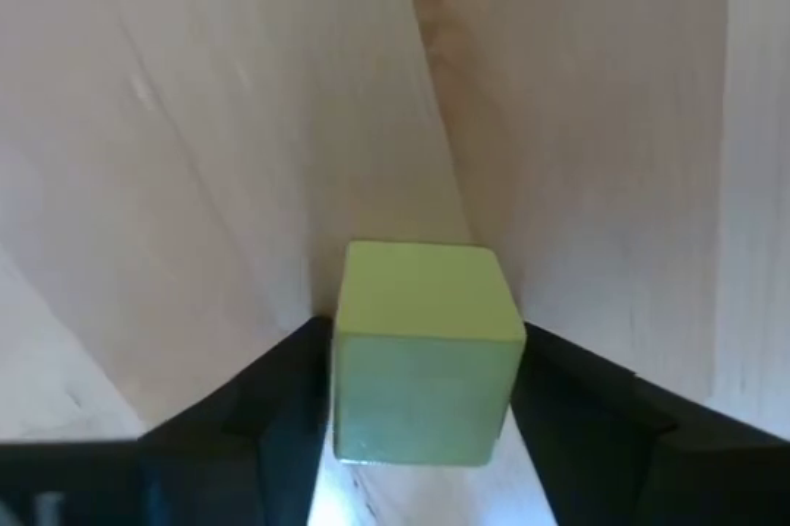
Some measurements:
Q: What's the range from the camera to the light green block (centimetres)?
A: 7.9 cm
